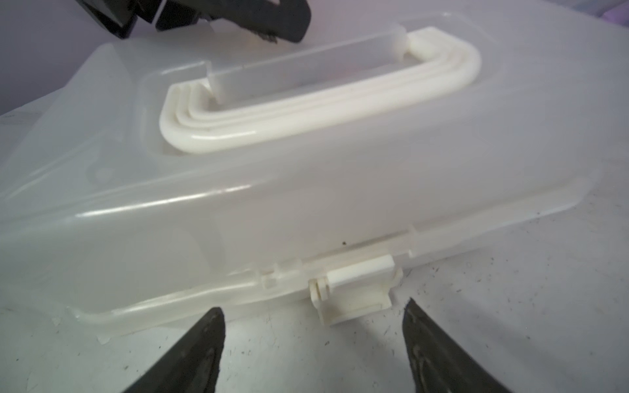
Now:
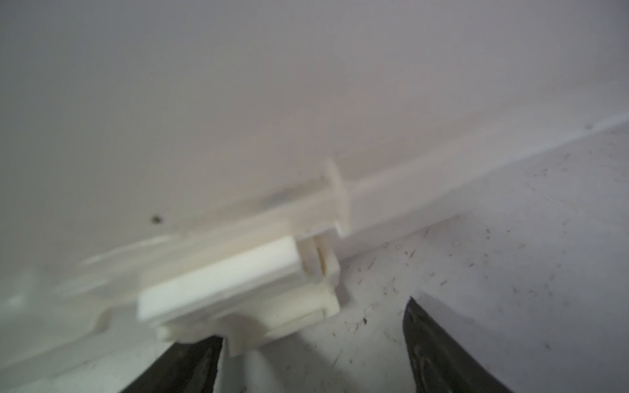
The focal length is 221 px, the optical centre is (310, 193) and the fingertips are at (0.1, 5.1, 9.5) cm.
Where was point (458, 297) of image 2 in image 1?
[468, 300]
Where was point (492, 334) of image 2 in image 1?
[490, 326]
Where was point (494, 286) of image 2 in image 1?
[494, 296]
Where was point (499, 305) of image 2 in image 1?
[497, 308]
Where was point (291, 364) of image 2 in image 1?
[357, 331]
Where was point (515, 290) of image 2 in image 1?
[508, 300]
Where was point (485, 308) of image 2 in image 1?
[486, 309]
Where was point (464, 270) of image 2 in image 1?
[473, 283]
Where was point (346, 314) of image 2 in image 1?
[394, 307]
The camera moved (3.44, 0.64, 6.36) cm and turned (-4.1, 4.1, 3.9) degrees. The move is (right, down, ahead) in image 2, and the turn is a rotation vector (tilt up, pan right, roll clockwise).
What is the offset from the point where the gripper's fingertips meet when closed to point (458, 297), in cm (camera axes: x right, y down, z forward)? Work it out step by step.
In image 1: (468, 300)
Lens distortion: small, but non-square pixels can throw off triangulation
Depth by eye ≈ 10.2 cm
Right of the camera ≈ 6.9 cm
Down from the camera ≈ 4.5 cm
Offset = (right, down, depth) - fingertips = (6.9, 4.5, 10.2) - (0.1, 5.1, 9.5) = (6.8, -0.6, 0.7) cm
Between the fingers? no
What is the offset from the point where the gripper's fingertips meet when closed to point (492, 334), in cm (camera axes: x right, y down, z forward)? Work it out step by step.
In image 1: (490, 326)
Lens distortion: small
Corrected for the turn = (490, 326) rotated by (4.1, -4.1, -3.9) degrees = (467, 288)
Disparity in y = 288 - 334 = -46 px
Pixels from centre = 288 - 193 = 95 px
Depth = (focal length · move down - pixels from centre · move ahead) / disparity = (221 · 0.64 - 95 · 6.36) / (-46) = (141.44 - 604.2) / (-46) = -462.76 / (-46) = 10.1 cm
Right of the camera ≈ 8.4 cm
Down from the camera ≈ 6.1 cm
Offset = (right, down, depth) - fingertips = (8.4, 6.1, 10.1) - (0.1, 5.1, 9.5) = (8.3, 1.0, 0.6) cm
Between the fingers? no
